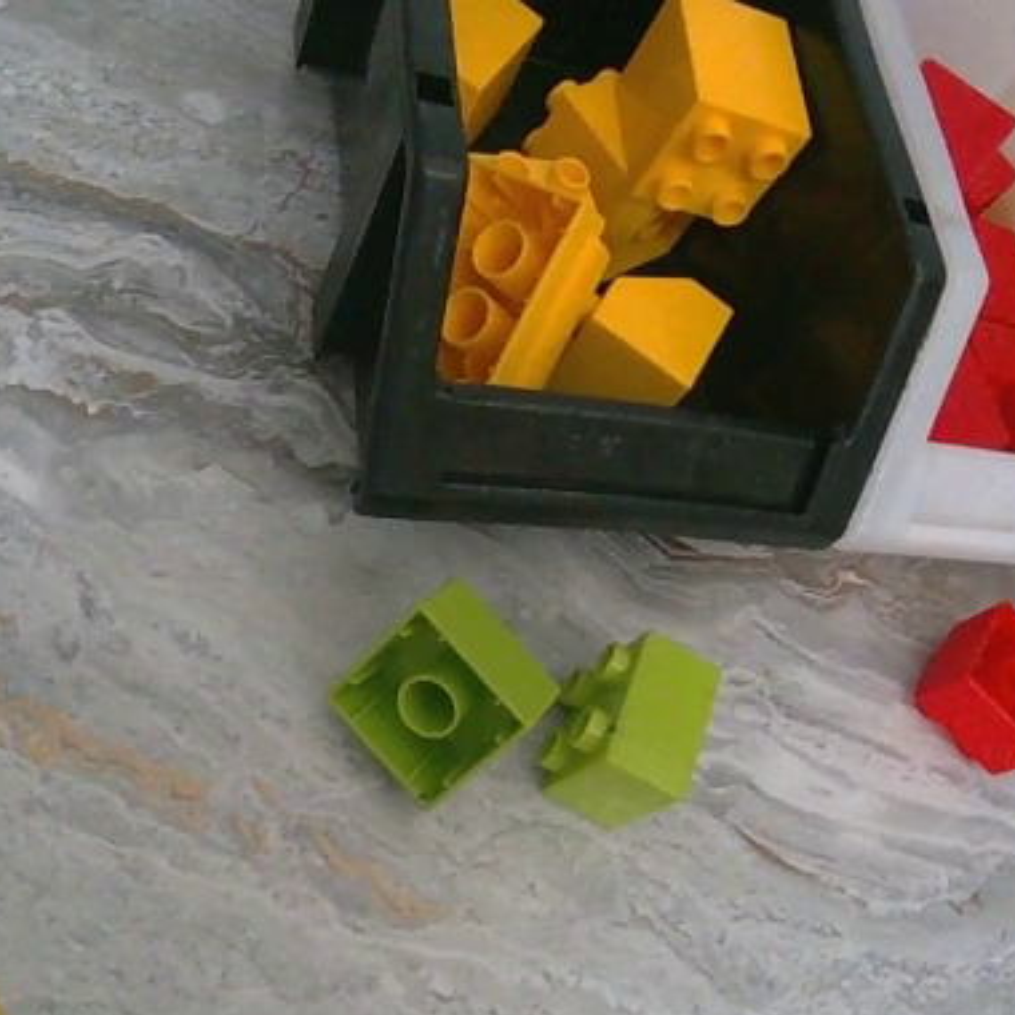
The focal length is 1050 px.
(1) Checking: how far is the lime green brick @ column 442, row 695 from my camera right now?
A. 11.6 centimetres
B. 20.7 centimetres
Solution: B
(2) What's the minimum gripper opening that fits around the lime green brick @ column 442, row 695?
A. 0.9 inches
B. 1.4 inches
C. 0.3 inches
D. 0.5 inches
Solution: B
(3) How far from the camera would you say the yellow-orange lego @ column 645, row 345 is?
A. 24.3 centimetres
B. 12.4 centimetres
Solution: A
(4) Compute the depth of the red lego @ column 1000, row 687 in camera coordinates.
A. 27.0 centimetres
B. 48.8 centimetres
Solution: A
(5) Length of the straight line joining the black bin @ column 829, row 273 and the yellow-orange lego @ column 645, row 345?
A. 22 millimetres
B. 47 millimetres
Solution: B
